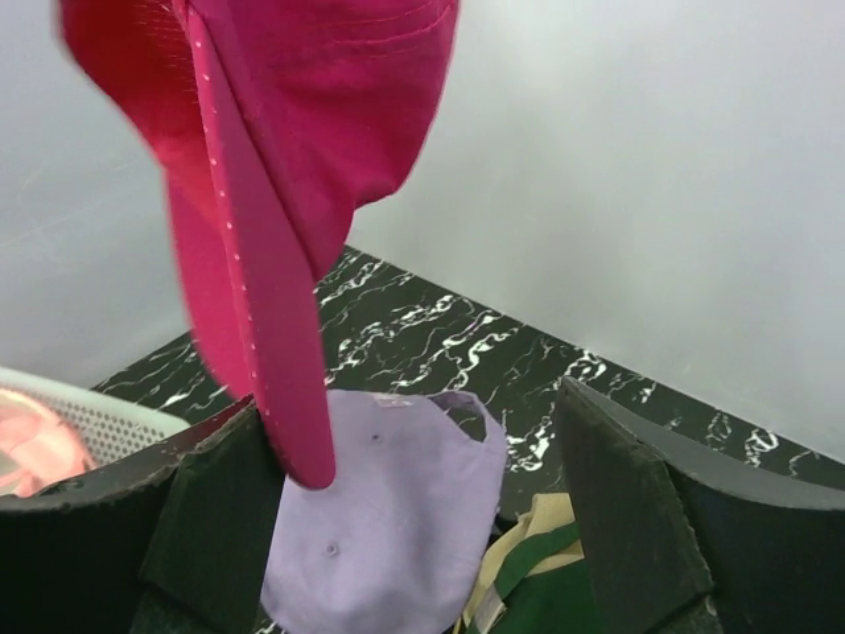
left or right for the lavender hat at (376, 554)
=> The lavender hat at (376, 554) is positioned to the gripper's left.
